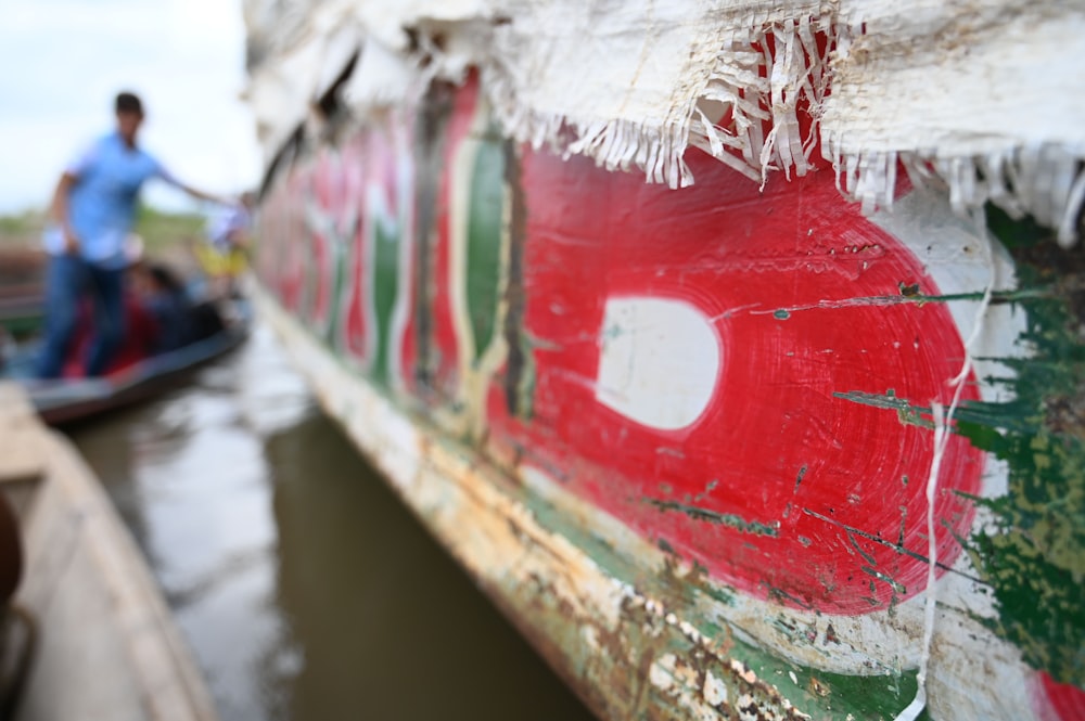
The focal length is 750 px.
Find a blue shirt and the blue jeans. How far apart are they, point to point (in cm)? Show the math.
Blue shirt: pixel (105, 198), depth ≈ 404.1 cm
Blue jeans: pixel (67, 312), depth ≈ 425.3 cm
Offset in the image plane ≈ 68.7 cm
Depth offset = 425.3 − 404.1 = 21.2 cm
Total distance = √(offset in the image plane² + depth offset²) = √(68.7² + 21.2²) = 71.9 cm
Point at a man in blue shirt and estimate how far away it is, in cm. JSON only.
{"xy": [97, 240], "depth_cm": 408.8}
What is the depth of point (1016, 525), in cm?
119.1
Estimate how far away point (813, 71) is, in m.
1.226
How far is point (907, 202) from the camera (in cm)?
124.4
